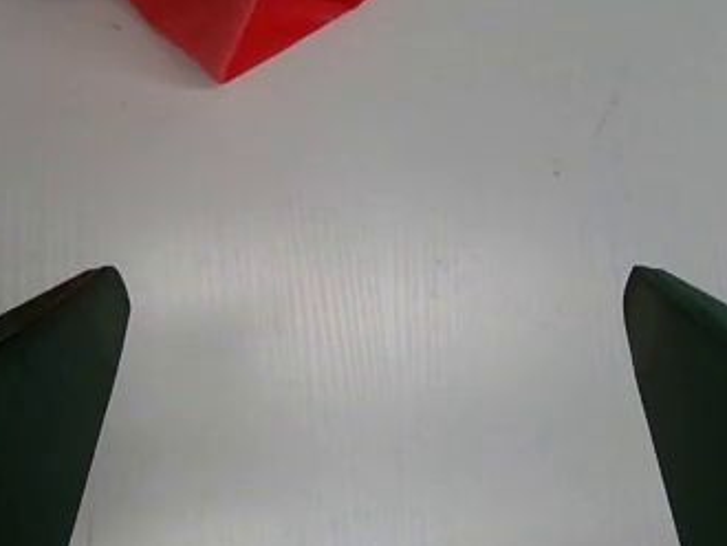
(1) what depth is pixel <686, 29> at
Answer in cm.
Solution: About 43 cm
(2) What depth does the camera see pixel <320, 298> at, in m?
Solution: About 0.38 m
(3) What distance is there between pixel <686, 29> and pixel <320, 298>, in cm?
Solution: About 24 cm
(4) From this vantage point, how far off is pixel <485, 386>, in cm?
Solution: About 39 cm
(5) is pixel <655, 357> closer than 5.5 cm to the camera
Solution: No
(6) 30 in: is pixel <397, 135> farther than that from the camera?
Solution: No
